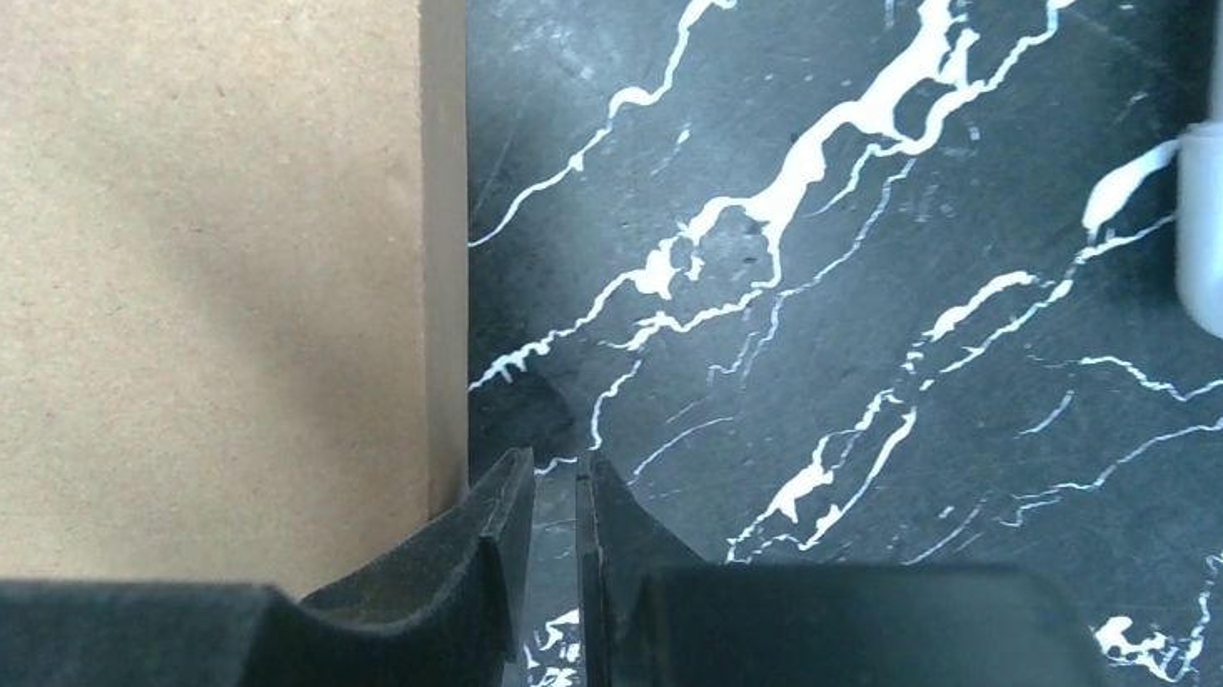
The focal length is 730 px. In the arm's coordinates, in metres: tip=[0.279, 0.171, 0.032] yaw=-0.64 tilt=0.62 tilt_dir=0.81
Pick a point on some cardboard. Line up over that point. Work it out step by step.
Cardboard: at (176, 362)
Spot straight below the gripper: (544, 435)
Gap right in the picture ≈ -0.078 m
Gap up in the picture ≈ 0.019 m
Picture right, in the arm's axes = (cos(yaw), sin(yaw)) = (cos(-0.64), sin(-0.64)) = (0.802, -0.597)
Picture up, in the arm's axes = (-sin(yaw), cos(yaw)) = (0.597, 0.802)
Move = gap right * picture right + gap up * picture up = -0.078 * (0.802, -0.597) + 0.019 * (0.597, 0.802) = (-0.051, 0.062) m
New position = tip + move = (0.279, 0.171) + (-0.051, 0.062) = (0.228, 0.233) m
Distance to move = sqrt((-0.051)^2 + 0.062^2) = 0.080 m
Lined up to begin with (within 0.02 m)? 0.080 >= 0.02, so no
